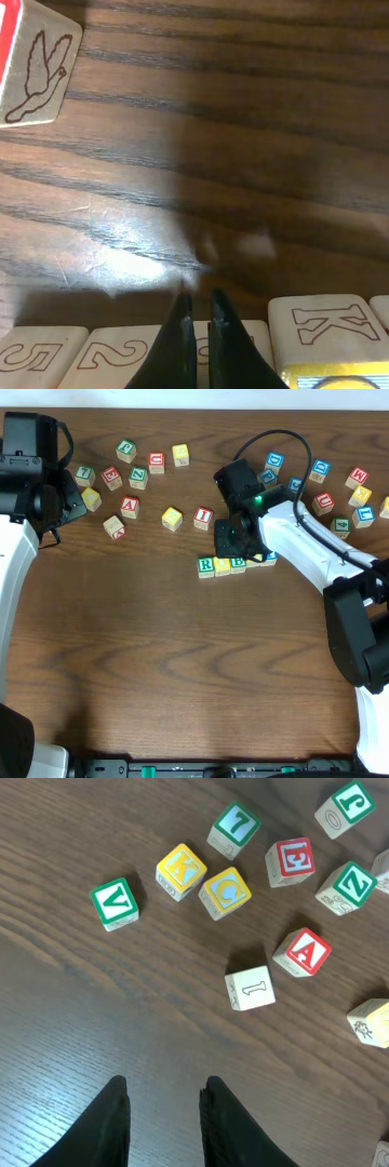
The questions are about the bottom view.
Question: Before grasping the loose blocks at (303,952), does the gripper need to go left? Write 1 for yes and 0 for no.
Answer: 0

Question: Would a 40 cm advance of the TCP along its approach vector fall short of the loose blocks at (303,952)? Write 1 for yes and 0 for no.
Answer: 0

